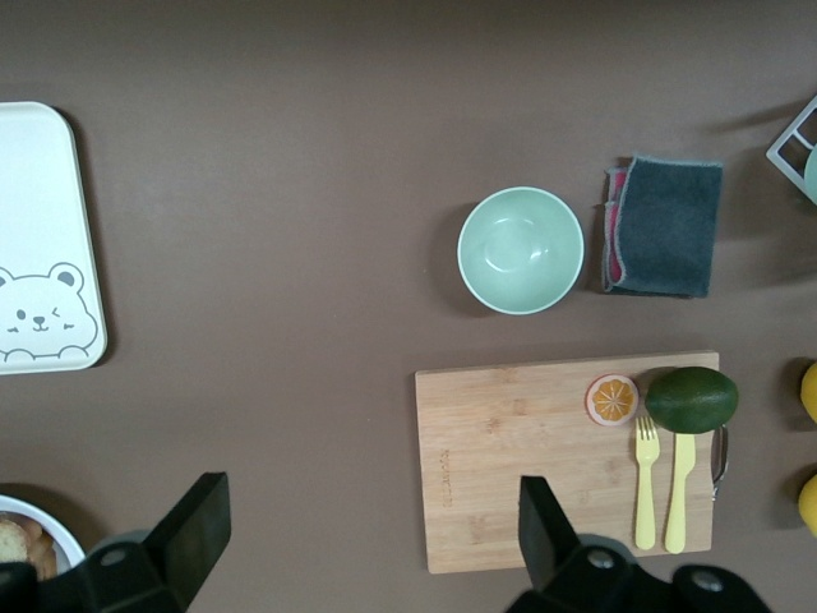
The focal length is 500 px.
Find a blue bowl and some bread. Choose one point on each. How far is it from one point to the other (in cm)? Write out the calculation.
Blue bowl: at (520, 249), depth ≈ 50.7 cm
Bread: at (23, 539), depth ≈ 51.3 cm
Gap in the image plane ≈ 59.9 cm
Depth gap = 51.3 − 50.7 = 0.6 cm
Distance = √(gap in the image plane² + depth gap²) = √(59.9² + 0.6²) = 59.9 cm
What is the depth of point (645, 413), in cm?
53.6
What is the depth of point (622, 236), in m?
0.498
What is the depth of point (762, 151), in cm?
51.1
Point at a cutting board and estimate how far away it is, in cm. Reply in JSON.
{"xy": [498, 424], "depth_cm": 53.5}
